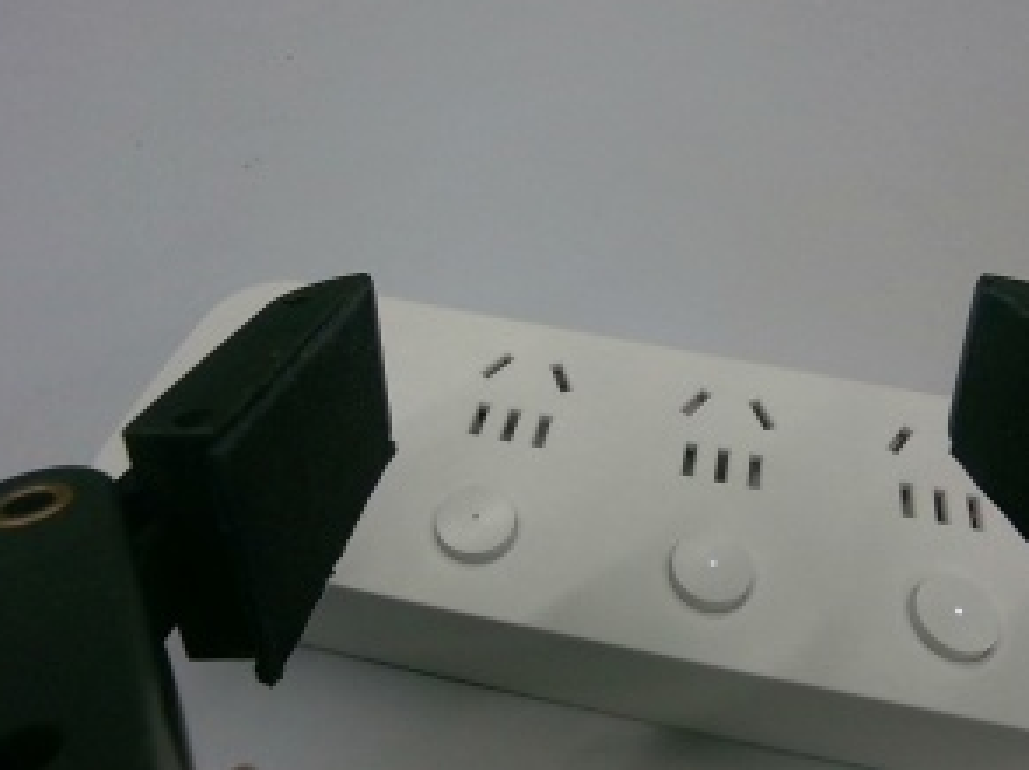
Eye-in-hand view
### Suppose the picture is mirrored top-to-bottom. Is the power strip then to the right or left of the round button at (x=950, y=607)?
left

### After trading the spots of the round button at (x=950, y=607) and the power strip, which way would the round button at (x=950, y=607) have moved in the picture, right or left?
left

